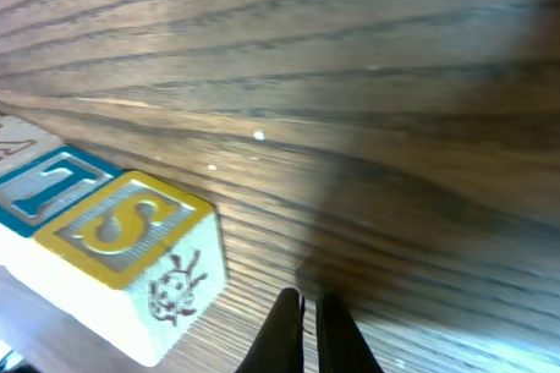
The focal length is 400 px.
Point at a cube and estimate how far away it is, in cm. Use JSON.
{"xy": [124, 263], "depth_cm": 8.6}
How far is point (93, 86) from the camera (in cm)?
9.9
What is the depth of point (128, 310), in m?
0.084
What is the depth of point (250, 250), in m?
0.102
